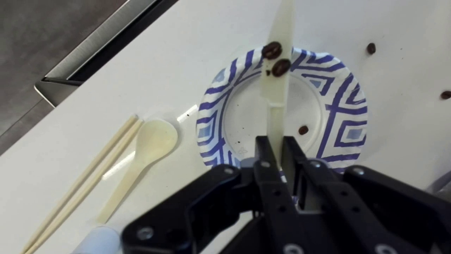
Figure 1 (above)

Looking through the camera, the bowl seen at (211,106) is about 21.7 centimetres away.
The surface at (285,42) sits 15.1 centimetres from the camera.
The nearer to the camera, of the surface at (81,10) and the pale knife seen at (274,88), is the pale knife seen at (274,88).
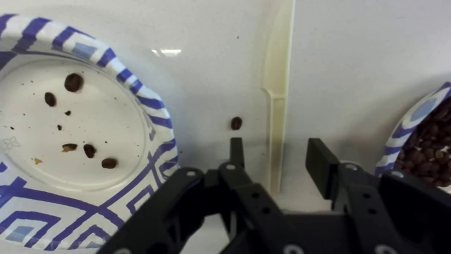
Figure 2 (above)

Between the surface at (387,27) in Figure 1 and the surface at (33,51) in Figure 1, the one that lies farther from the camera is the surface at (33,51) in Figure 1.
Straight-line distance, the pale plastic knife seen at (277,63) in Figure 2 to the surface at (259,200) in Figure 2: 10.5 centimetres.
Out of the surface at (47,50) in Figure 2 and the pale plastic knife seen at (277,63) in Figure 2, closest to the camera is the surface at (47,50) in Figure 2.
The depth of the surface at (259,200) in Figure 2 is 9.3 centimetres.
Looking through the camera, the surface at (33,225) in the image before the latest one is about 29.1 centimetres away.
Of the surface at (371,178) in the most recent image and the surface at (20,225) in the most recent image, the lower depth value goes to the surface at (371,178) in the most recent image.
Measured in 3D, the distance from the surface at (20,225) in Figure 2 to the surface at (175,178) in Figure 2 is 13.5 centimetres.
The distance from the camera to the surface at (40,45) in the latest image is 13.2 centimetres.
